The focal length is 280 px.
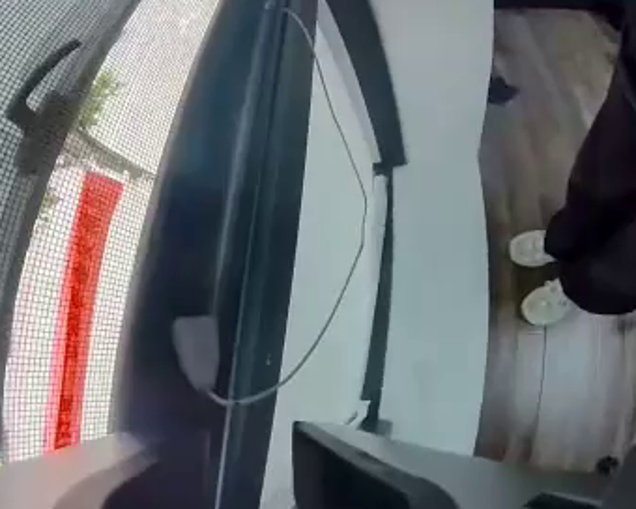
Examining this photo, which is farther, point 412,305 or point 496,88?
point 496,88

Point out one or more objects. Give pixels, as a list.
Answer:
- bar (242, 274)

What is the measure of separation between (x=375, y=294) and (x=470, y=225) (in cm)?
39.6

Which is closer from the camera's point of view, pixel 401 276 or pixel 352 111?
pixel 352 111

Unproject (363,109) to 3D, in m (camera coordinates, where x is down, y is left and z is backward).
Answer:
(-0.420, -0.142, -0.795)

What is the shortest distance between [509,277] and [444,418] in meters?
0.484

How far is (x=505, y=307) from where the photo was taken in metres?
0.845

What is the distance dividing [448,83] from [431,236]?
18.31 inches

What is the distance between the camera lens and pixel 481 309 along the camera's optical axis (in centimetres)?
83.6

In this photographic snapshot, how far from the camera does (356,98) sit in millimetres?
752

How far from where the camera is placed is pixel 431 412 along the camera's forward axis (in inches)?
30.26

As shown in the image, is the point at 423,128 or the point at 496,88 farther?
the point at 496,88

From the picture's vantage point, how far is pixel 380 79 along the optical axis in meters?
0.702

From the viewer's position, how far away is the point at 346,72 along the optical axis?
2.179 ft

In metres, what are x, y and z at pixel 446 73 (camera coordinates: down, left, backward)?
(-0.491, -0.363, -0.705)

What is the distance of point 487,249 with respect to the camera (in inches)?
34.88

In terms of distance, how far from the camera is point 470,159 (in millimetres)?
973

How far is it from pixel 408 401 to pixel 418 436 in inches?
4.44
